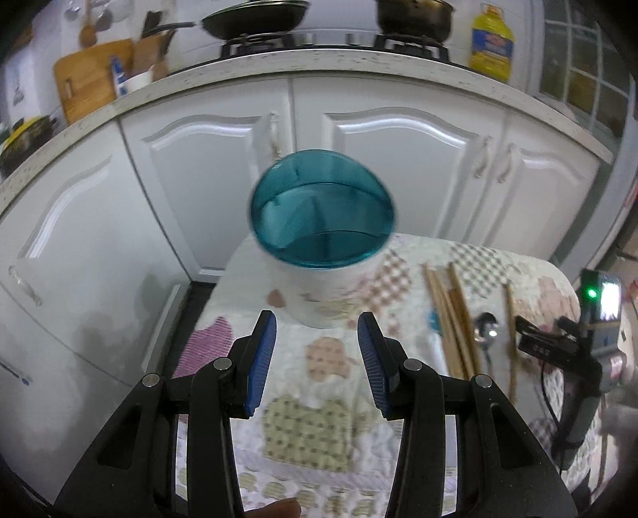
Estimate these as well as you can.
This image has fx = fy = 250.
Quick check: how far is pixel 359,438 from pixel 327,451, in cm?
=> 3.0 cm
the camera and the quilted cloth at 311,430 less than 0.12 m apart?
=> nope
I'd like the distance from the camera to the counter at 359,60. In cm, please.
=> 29.9 cm
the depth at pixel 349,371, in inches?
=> 8.7 in
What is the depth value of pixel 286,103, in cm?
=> 38.9 cm
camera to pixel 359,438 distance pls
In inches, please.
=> 6.8 in
